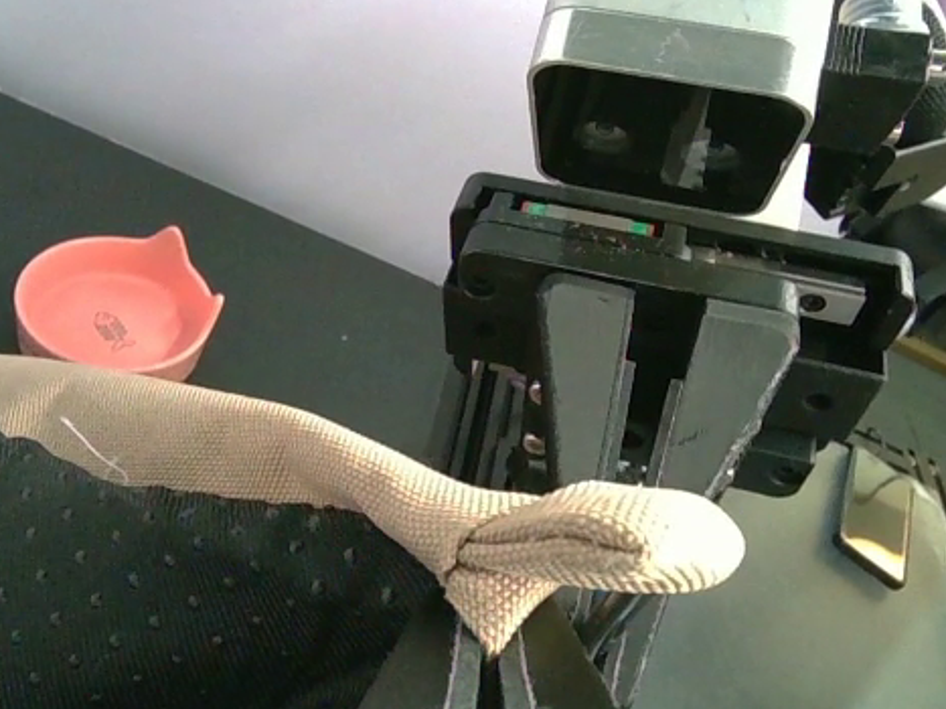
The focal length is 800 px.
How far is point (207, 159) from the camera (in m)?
0.765
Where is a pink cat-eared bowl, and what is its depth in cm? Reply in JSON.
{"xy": [122, 304], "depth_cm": 58.5}
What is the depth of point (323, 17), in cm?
66.0
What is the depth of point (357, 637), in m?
0.132
